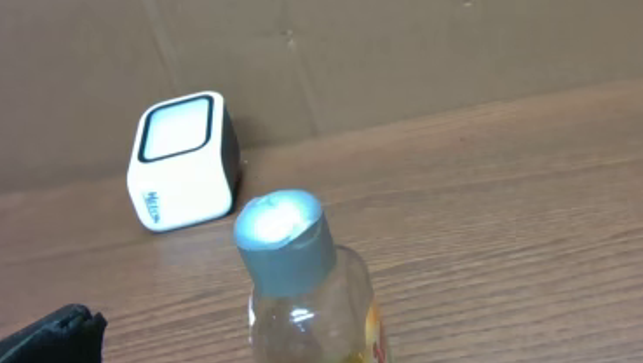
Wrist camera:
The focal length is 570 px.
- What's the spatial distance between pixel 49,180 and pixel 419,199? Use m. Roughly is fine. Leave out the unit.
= 0.53
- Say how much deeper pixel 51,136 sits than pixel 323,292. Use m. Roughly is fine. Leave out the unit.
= 0.55
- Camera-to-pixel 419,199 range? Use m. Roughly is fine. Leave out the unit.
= 0.48
